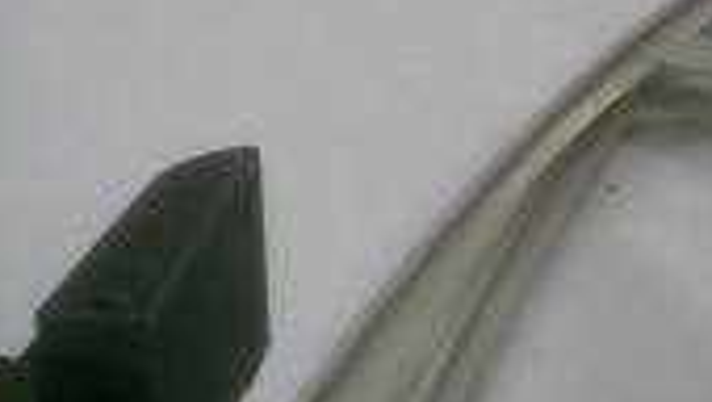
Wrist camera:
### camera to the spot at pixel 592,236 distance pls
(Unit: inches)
7.9 in

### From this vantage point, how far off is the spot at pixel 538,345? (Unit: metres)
0.192 m

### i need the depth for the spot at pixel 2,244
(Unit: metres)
0.238 m

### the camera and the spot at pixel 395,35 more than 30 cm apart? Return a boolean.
false

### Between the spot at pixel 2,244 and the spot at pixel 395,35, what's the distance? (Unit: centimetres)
11.3 cm

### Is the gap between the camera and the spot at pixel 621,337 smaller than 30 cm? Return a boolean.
true

